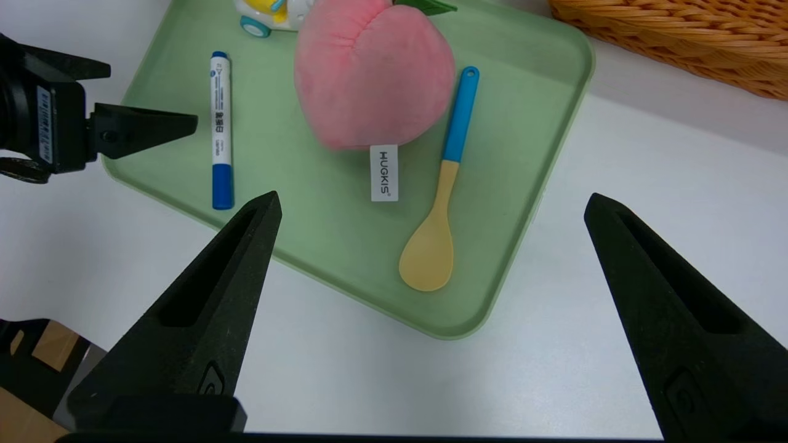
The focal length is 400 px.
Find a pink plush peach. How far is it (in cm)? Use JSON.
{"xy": [373, 53], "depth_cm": 25.6}
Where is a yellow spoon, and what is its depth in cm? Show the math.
Pixel: (428, 254)
Edge pixels: (420, 290), (475, 68)
Apparent span = sqrt((475 - 420)^2 + (290 - 68)^2) = 229 px
Real span ≈ 18.1 cm
Depth = focal length * real span / apparent span = 400 * 18.1 / 229 = 31.6 cm
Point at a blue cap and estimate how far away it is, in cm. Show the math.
Pixel: (223, 170)
Edge pixels: (223, 163), (223, 210)
Apparent span = 210 - 163 = 47 px
Real span ≈ 4.0 cm
Depth = focal length * real span / apparent span = 400 * 4.0 / 47 = 34.0 cm
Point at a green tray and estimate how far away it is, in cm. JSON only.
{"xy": [346, 232], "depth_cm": 33.3}
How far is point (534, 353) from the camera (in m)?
0.299
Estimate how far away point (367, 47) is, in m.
0.258
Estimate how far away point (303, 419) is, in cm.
32.0
